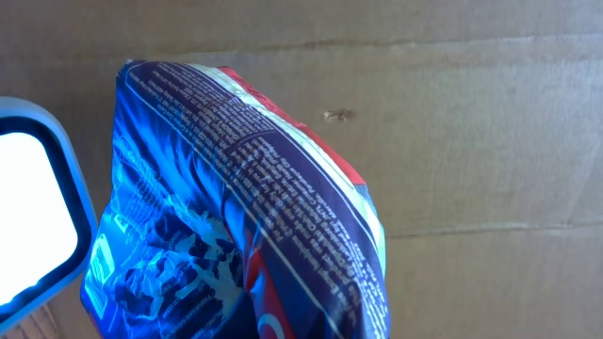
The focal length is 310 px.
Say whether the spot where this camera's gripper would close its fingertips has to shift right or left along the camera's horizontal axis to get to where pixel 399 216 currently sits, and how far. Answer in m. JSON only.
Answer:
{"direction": "right", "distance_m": 0.078}

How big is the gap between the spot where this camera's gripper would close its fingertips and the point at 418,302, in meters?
0.212

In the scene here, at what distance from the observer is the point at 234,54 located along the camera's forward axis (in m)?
0.196

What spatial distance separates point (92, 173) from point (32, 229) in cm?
9.7

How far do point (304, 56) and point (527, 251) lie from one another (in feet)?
0.777

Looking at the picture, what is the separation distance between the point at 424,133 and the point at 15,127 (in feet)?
0.731

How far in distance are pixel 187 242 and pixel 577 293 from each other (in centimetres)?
33.6

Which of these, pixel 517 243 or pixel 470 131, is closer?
pixel 470 131

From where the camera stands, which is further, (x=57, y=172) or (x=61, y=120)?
(x=61, y=120)

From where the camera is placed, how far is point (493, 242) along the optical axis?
0.244 meters

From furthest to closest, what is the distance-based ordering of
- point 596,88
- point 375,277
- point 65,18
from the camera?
point 596,88
point 65,18
point 375,277

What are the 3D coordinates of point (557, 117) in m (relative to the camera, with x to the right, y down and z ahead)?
(0.183, -0.036, 0.214)

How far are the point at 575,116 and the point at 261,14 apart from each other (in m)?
0.228

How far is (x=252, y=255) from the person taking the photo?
63 mm

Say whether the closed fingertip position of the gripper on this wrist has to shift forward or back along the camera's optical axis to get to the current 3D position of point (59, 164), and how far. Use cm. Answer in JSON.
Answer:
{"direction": "forward", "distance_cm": 3.5}

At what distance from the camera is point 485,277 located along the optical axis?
0.836ft

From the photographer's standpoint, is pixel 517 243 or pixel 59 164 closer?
pixel 59 164

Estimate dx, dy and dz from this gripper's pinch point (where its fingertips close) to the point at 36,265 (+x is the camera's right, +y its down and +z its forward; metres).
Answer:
(-0.108, 0.005, 0.030)

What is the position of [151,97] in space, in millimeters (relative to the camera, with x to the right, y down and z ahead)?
(-42, -20, 87)

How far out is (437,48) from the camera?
0.660 ft

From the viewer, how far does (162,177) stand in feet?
0.288

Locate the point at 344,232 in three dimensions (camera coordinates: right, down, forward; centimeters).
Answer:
(0.9, 1.3, 6.2)

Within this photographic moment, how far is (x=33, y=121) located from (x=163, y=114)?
76 millimetres

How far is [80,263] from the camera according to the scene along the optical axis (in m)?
0.141

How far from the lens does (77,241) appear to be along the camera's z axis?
0.459 ft

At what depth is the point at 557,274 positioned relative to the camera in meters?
0.256

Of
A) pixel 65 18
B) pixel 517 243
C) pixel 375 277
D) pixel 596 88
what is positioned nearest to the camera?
pixel 375 277
